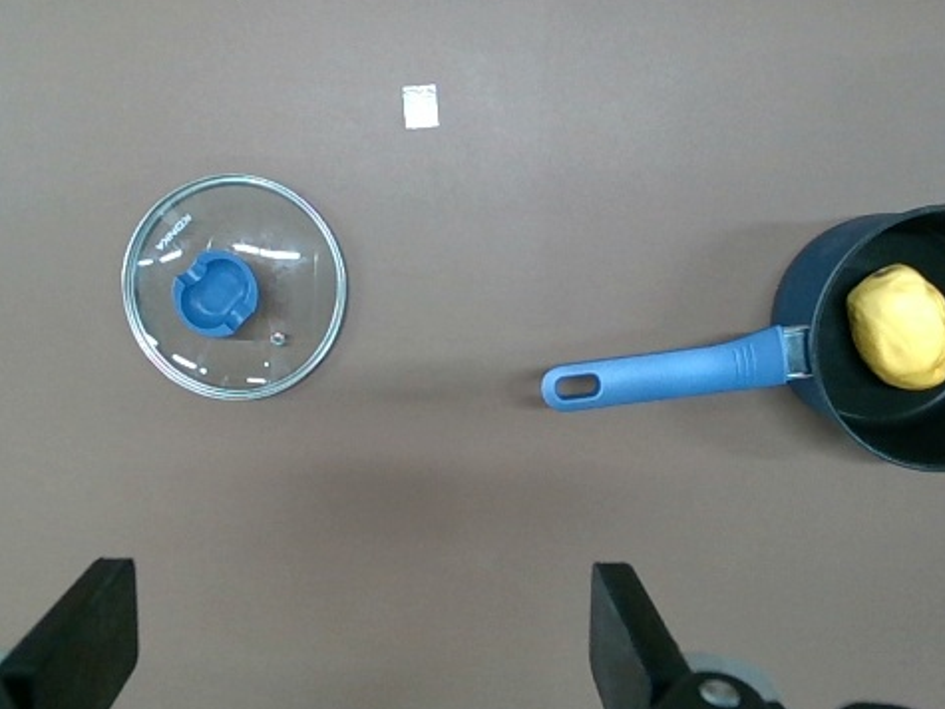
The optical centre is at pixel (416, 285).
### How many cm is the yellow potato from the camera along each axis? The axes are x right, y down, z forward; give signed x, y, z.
31.4, 3.2, 49.4

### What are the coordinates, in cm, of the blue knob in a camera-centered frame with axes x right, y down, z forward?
-13.7, 0.4, 53.2

